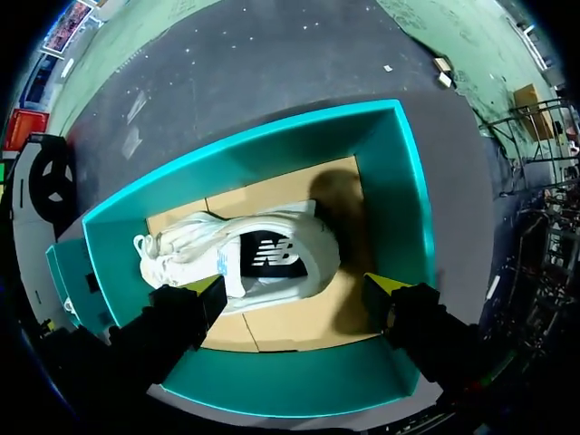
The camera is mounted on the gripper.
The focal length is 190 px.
Which sits closer to the camera, point (x=292, y=369) or point (x=272, y=346), in this frame?
point (x=292, y=369)
In this picture, how far from the camera is point (x=146, y=300)? A rough figure will do. Don't use digits.
twenty-two centimetres
depth of point (x=344, y=228)
A rough figure will do. Don't use digits.
twenty-four centimetres
Find the depth of point (x=351, y=298). A rough figure will do. Don't use digits.
twenty-four centimetres
What is the depth value of point (x=192, y=92)? A rough figure will do. Don't use digits.
twenty-six centimetres
